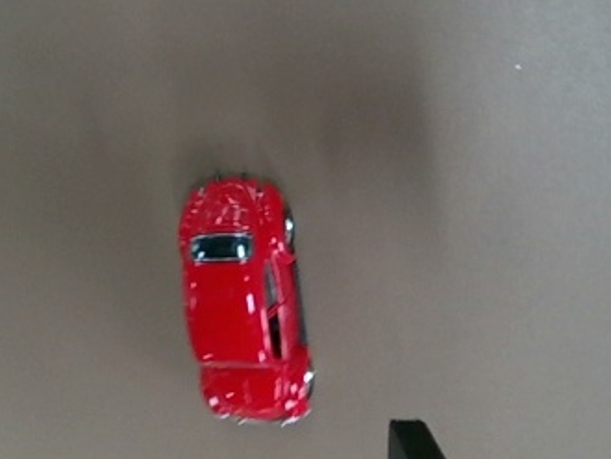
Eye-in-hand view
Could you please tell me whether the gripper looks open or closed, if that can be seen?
I can't tell, because only a small dark piece that may be part of the gripper shows at the bottom edge.
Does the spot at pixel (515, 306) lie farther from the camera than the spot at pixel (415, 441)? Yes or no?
yes
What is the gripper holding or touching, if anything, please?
Nothing that can be seen
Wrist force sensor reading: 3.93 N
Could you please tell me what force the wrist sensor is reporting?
The wrist force sensor is reporting 3.93 N.
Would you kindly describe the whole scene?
A shiny red toy car is on a plain grey-brown surface, seen from above. A small dark object pokes into view at the bottom edge, and there is a tiny pale speck towards the upper right. The rest of the surface looks empty, with some soft shadows.
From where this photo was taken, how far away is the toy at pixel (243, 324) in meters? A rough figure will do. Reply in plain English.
Close to 0.23 m.
